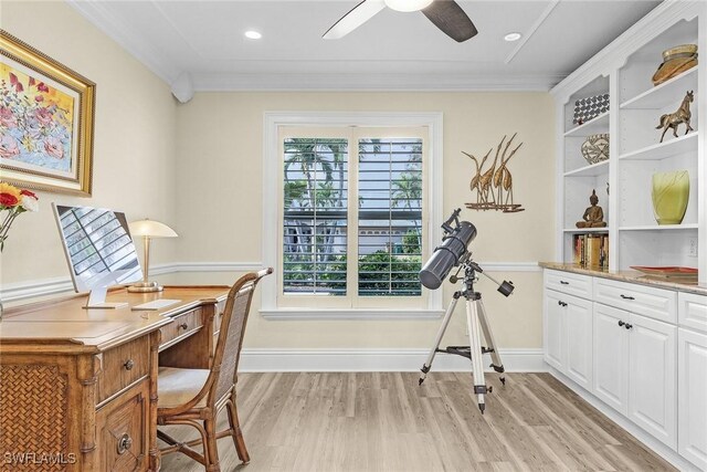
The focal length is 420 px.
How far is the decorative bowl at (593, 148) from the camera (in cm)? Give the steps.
Edge pixels: (594, 134), (594, 163)
Actual size: about 23.8 cm
Size in pixels = 163 - 134 = 29 px
Depth = focal length * actual size / size in pixels = 420 * 23.8 / 29 = 344.7 cm
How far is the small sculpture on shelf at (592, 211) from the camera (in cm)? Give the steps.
Edge pixels: (592, 190), (592, 227)
Actual size: about 31.3 cm
Size in pixels = 227 - 190 = 37 px
Depth = focal length * actual size / size in pixels = 420 * 31.3 / 37 = 355.3 cm
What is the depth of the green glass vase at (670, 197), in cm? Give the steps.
Edge pixels: (670, 171), (670, 225)
Actual size: about 32.3 cm
Size in pixels = 225 - 171 = 54 px
Depth = focal length * actual size / size in pixels = 420 * 32.3 / 54 = 251.2 cm
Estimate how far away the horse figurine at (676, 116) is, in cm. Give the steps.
Edge pixels: (655, 129), (693, 93)
Actual size: about 31.8 cm
Size in pixels = sqrt((693 - 655)^2 + (129 - 93)^2) = 52 px
Depth = focal length * actual size / size in pixels = 420 * 31.8 / 52 = 256.8 cm
